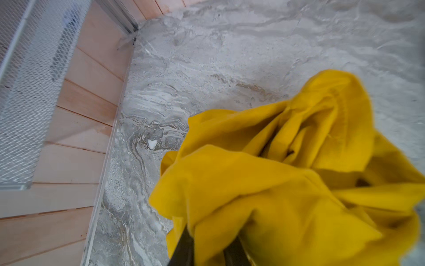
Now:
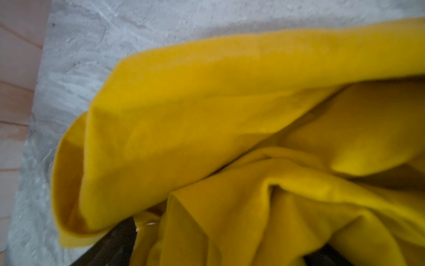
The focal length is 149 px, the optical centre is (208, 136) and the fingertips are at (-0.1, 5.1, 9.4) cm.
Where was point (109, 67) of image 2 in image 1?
[169, 84]
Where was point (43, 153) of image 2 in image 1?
[128, 135]
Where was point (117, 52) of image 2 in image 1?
[174, 76]
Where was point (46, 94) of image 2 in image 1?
[130, 102]
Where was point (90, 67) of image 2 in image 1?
[158, 85]
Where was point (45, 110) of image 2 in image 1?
[130, 110]
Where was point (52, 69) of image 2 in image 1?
[134, 88]
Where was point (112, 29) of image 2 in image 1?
[170, 64]
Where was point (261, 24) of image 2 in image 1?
[253, 57]
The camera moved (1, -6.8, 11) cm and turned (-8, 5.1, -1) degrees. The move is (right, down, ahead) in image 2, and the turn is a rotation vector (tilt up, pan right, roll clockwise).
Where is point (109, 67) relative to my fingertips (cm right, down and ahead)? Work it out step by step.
In image 1: (169, 84)
Lens distortion: small
Without the rotation = (169, 84) rotated by (8, -5.1, 1) degrees = (153, 56)
Disparity in x = 153 - 109 = 44 px
Pixels from centre = 153 - 208 = -55 px
Depth = (focal length * move right - pixels from centre * move ahead) / disparity = (149 * 1 - (-55) * 11) / 44 = (149 - (-605)) / 44 = 754 / 44 = 17.1 cm
Right of the camera ~ -11.4 cm
Down from the camera ~ -7.5 cm
Offset = (right, down, depth) - fingertips = (-11.4, -7.5, 17.1) - (-0.1, 5.1, 9.4) = (-11.3, -12.6, 7.7) cm
Between the fingers? no
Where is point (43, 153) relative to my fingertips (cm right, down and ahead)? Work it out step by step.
In image 1: (128, 135)
Lens distortion: small
Without the rotation = (128, 135) rotated by (8, -5.1, 1) degrees = (109, 112)
Disparity in x = 109 - 43 = 66 px
Pixels from centre = 109 - 208 = -99 px
Depth = (focal length * move right - pixels from centre * move ahead) / disparity = (149 * 1 - (-99) * 11) / 66 = (149 - (-1089)) / 66 = 1238 / 66 = 18.8 cm
Right of the camera ~ -20.9 cm
Down from the camera ~ 2.0 cm
Offset = (right, down, depth) - fingertips = (-20.9, 2.0, 18.8) - (-0.1, 5.1, 9.4) = (-20.8, -3.1, 9.4) cm
Between the fingers? no
